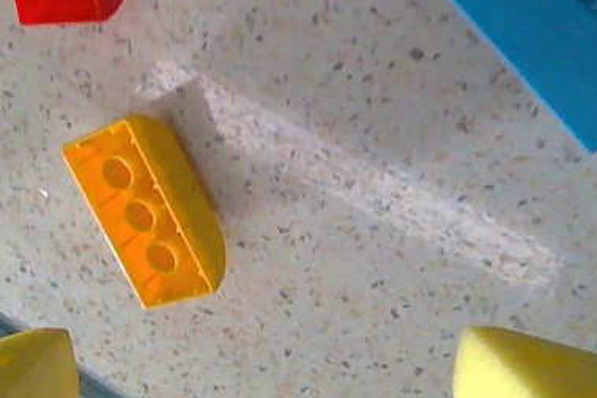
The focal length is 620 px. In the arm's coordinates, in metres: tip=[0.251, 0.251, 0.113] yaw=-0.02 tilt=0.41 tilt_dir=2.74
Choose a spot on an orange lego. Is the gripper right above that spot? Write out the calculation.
Orange lego: at (147, 211)
Going straight down, the gripper lands at: (392, 144)
Gap right in the picture ~ -0.076 m
Gap up in the picture ~ -0.026 m
Picture right, in the arm's axes = (cos(yaw), sin(yaw)) = (cos(-0.02), sin(-0.02)) = (1.000, -0.020)
Picture up, in the arm's axes = (-sin(yaw), cos(yaw)) = (0.020, 1.000)
Move = gap right * picture right + gap up * picture up = -0.076 * (1.000, -0.020) + (-0.026) * (0.020, 1.000) = (-0.077, -0.024) m
Target = tip + move = (0.251, 0.251) + (-0.077, -0.024) = (0.174, 0.227) m
Length of the move = sqrt((-0.077)**2 + (-0.024)**2) = 0.081 m
Lined up (within 0.02 m)? 0.081 >= 0.02, so no
